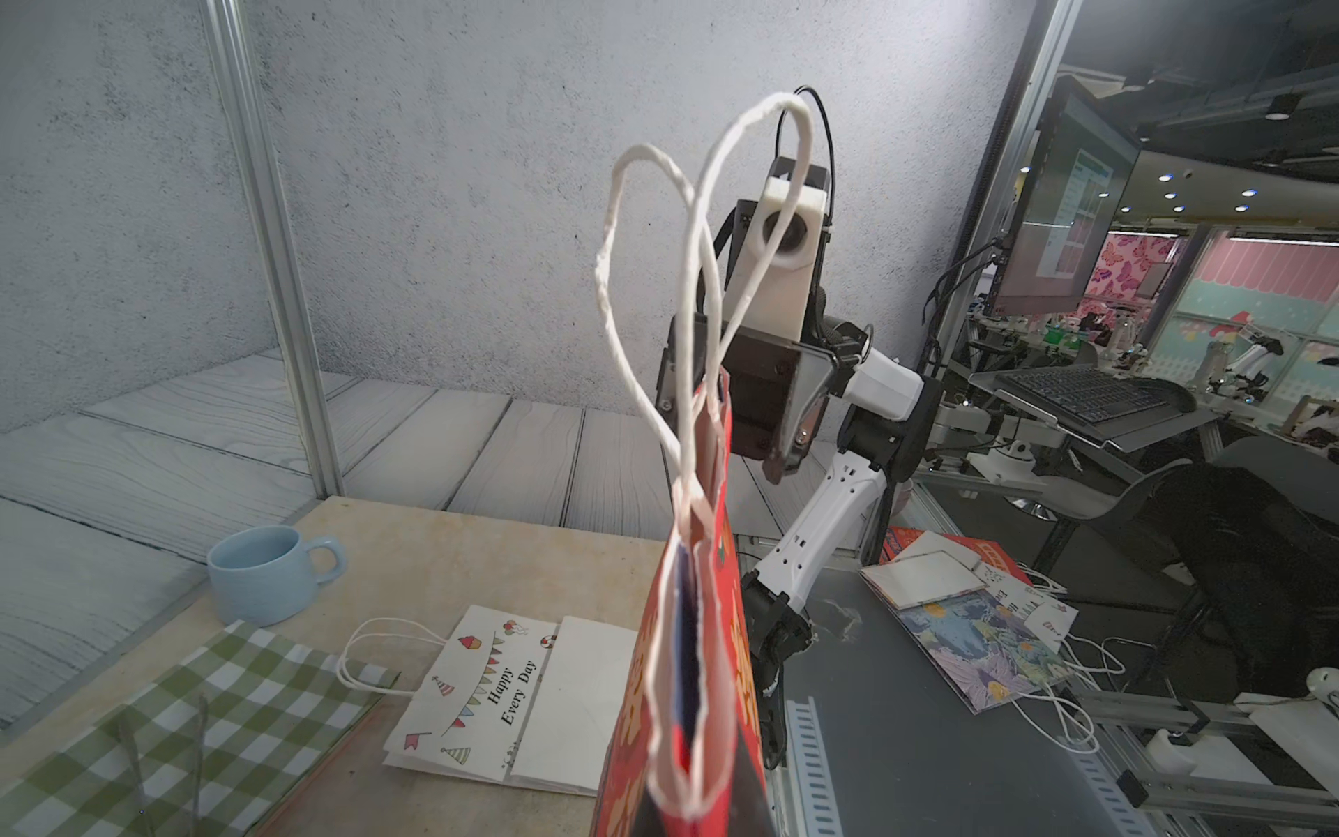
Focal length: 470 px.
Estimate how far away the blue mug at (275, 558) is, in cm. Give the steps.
Real size ≈ 11.3 cm
Edges: (268, 526), (289, 617)
Size in pixels = √((289 - 268)² + (617 - 526)²) = 93 px
Depth = focal length × real size / size in pixels = 470 × 11.3 / 93 = 57.1 cm
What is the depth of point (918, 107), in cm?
60.7
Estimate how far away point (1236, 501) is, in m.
1.165
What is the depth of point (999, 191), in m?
0.626
